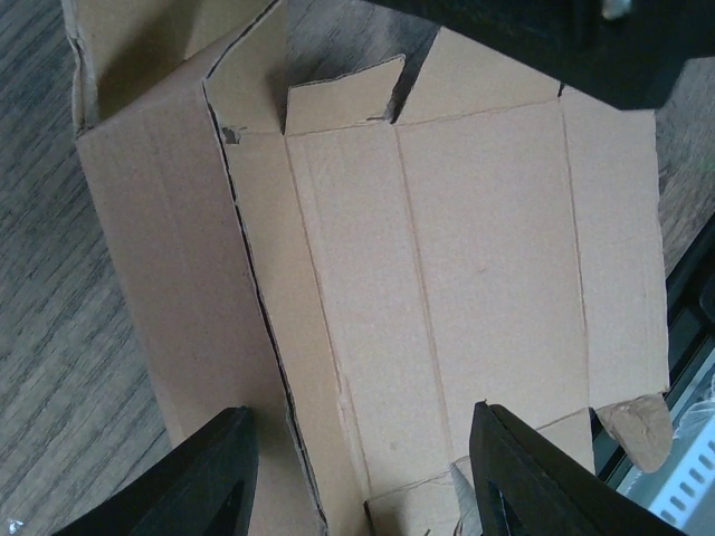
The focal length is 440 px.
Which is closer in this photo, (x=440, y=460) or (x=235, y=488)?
(x=235, y=488)

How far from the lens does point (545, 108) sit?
213 millimetres

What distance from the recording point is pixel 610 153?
23.0cm

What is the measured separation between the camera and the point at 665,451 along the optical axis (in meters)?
0.256

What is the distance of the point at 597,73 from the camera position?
3.07 inches

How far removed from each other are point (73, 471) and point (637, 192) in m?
0.305

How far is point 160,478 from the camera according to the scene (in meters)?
0.062

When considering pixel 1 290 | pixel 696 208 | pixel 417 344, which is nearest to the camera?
pixel 1 290

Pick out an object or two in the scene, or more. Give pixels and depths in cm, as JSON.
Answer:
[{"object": "paper box", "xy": [482, 245], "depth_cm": 21.3}]

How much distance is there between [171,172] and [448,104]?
0.144 metres

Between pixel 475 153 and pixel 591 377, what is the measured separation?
0.473 ft

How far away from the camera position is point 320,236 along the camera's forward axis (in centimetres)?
18.6

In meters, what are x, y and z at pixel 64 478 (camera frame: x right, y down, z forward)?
(-0.121, 0.084, 0.176)

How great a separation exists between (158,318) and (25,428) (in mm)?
125

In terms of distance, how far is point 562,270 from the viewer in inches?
9.07

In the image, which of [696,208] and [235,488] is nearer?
[235,488]

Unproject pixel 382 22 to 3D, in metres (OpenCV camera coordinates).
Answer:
(0.009, -0.108, 0.188)

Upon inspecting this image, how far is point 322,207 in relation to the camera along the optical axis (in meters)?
0.184
